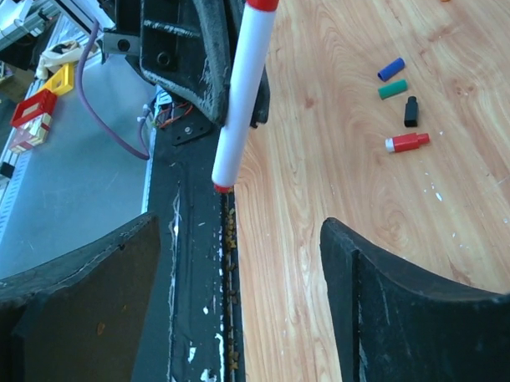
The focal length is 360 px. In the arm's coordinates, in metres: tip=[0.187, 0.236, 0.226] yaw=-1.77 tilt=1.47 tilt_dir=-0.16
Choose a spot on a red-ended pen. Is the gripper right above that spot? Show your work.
Red-ended pen: pixel (234, 141)
Where the gripper would land: (352, 321)
Offset right in the image ≈ 0.017 m (measured parallel to the ground, though from here the point appears left of the landing spot)
Offset up in the image ≈ 0.011 m
Image right, in the arm's axes = (cos(yaw), sin(yaw)) = (cos(-1.77), sin(-1.77)) = (-0.198, -0.980)
Image up, in the arm's axes = (-sin(yaw), cos(yaw)) = (0.980, -0.198)
Move = offset right × image right + offset up × image up = 0.017 × (-0.198, -0.980) + 0.011 × (0.980, -0.198) = (0.007, -0.019) m
Goal = tip + move = (0.187, 0.236) + (0.007, -0.019) = (0.194, 0.217) m
Distance to move = √(0.007² + (-0.019)²) = 0.02025 m
Lined up (within 0.02 m)? 0.02025 ≥ 0.02, so no
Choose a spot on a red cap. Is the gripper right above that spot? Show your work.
Red cap: pixel (263, 3)
Where the gripper would land: (352, 321)
Offset right in the image ≈ 0.043 m (measured parallel to the ground, though from here the point appears left of the landing spot)
Offset up in the image ≈ 0.026 m
Image right, in the arm's axes = (cos(yaw), sin(yaw)) = (cos(-1.77), sin(-1.77)) = (-0.198, -0.980)
Image up, in the arm's axes = (-sin(yaw), cos(yaw)) = (0.980, -0.198)
Move = offset right × image right + offset up × image up = 0.043 × (-0.198, -0.980) + 0.026 × (0.980, -0.198) = (0.017, -0.047) m
Goal = tip + move = (0.187, 0.236) + (0.017, -0.047) = (0.204, 0.189) m
Distance to move = √(0.017² + (-0.047)²) = 0.050 m
Lined up (within 0.02 m)? 0.050 ≥ 0.02, so no
